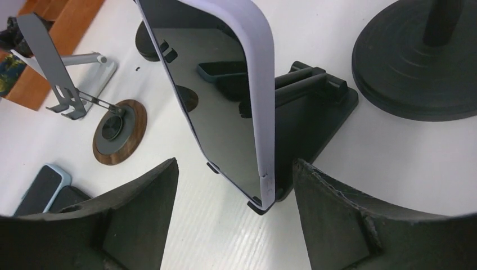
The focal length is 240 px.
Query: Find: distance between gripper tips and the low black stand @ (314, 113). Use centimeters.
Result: The low black stand @ (314, 113) is 9.8 cm away.
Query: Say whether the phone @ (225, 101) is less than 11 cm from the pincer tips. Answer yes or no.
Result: Yes.
